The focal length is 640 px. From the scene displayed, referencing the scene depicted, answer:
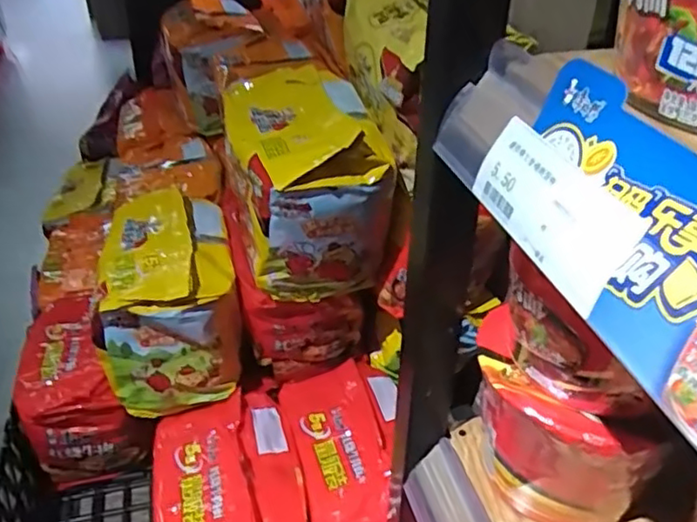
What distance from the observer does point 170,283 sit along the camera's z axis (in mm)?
607

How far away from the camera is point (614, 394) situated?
0.336 meters

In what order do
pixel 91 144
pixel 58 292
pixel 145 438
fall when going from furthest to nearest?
pixel 91 144 > pixel 58 292 > pixel 145 438

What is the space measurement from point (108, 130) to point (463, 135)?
37.55 inches

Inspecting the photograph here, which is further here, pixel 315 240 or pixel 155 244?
pixel 155 244

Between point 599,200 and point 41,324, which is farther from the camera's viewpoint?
point 41,324

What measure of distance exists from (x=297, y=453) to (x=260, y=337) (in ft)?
0.408

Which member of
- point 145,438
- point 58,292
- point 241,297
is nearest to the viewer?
point 241,297

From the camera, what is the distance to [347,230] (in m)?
0.570

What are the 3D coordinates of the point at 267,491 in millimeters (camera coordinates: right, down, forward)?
(-74, 210, 582)

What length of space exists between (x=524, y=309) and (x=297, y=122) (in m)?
0.361

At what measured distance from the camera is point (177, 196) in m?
0.735

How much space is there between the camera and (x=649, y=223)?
19.8 cm

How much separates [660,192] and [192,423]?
0.568m

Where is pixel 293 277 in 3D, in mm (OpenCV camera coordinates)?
(-52, 15, 604)

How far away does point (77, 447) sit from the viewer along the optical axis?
699mm

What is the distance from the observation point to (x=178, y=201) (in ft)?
2.394

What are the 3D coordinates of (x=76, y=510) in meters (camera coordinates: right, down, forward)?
(-0.308, 0.282, 0.720)

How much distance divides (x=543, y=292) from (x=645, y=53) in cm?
12.9

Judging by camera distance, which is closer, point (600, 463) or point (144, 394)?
point (600, 463)

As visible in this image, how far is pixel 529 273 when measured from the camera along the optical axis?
0.333m

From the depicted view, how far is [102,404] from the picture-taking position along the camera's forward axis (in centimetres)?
67.2

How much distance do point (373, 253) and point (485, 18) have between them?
30.2 centimetres
